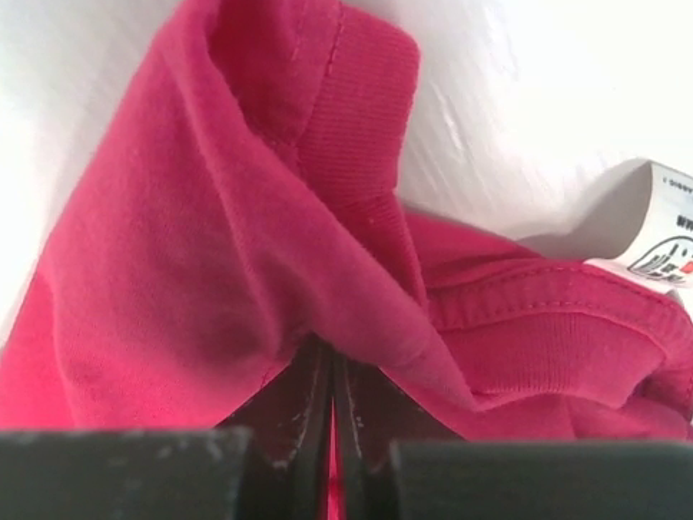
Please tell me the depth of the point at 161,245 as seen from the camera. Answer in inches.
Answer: About 4.7 in
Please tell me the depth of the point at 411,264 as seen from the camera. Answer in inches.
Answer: About 5.0 in
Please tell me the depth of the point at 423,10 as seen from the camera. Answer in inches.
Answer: About 3.9 in
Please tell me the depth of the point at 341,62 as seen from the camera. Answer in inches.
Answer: About 4.1 in
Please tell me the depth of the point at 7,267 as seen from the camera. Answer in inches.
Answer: About 5.9 in
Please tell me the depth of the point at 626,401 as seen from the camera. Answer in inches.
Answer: About 5.7 in
